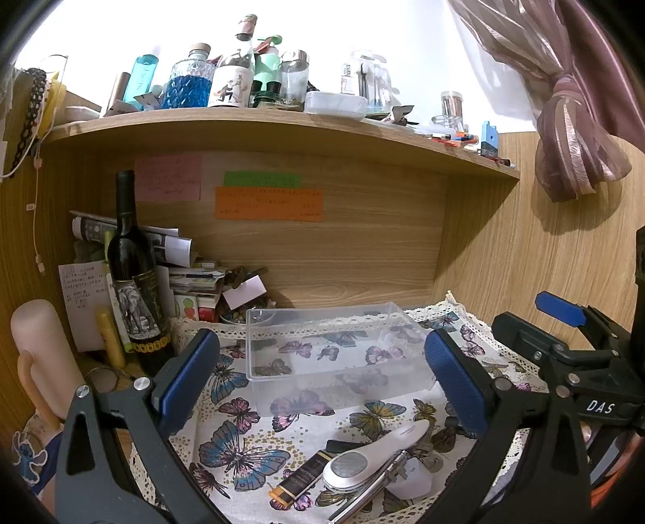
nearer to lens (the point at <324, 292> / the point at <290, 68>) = The point at <290, 68>
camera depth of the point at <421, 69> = 45.8 cm
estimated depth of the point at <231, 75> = 21.3 cm
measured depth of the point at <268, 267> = 48.3 cm
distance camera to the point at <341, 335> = 44.8 cm
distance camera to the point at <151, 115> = 17.8 cm
